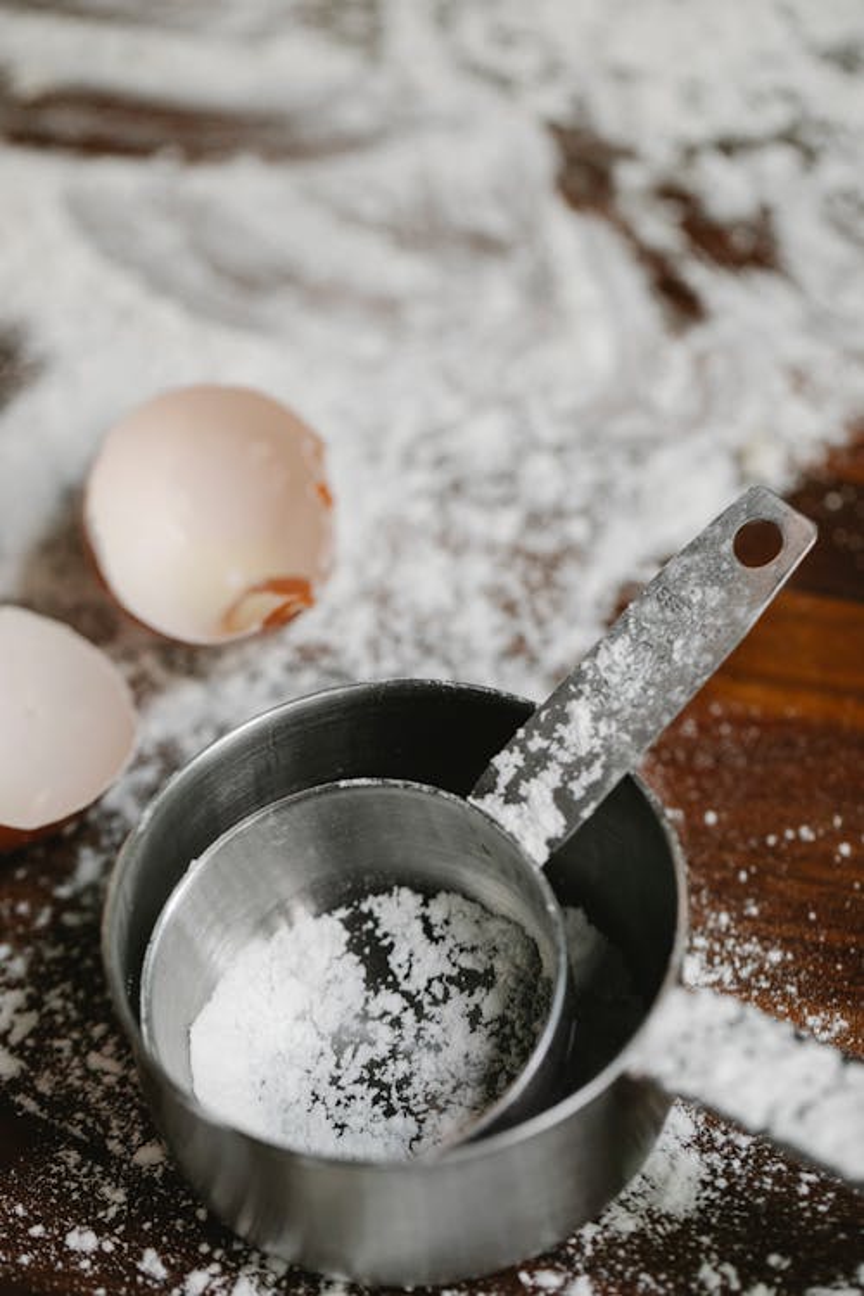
Question: Exceeds 9.8 cm in width: the white eggshell half at <209, 514>? Return a boolean.
Answer: False

Question: how long is the thing, the pile of flour at <370, 1025>
Use a full sentence.
Answer: The object referred to as the pile of flour at <370, 1025> is roughly 5.2 cm long.

Question: Could you estimate how far the white eggshell half at <209, 514> is from the camera? Use a full sentence.
Answer: The white eggshell half at <209, 514> lies at roughly 34.1 cm from the camera.

Question: From where this photo was taken, how far away is the pile of flour at <370, 1025>? Use a full sentence.
Answer: As far as I can tell, the pile of flour at <370, 1025> is 27.2 cm from the camera.

